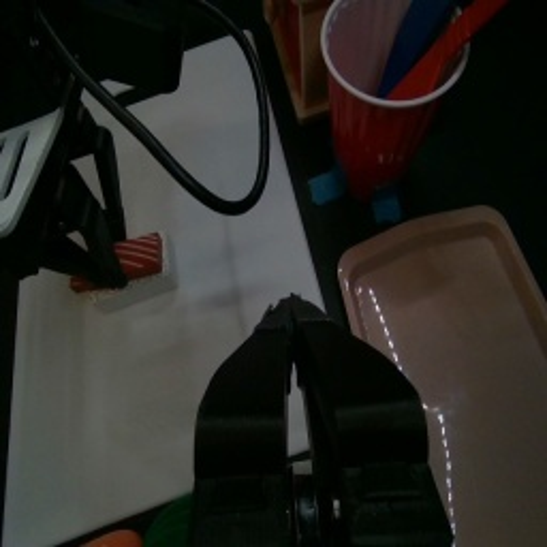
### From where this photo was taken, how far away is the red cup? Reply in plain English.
It's 23.1 cm away.

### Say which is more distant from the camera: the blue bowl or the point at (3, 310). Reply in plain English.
I can't find the blue bowl in this picture.

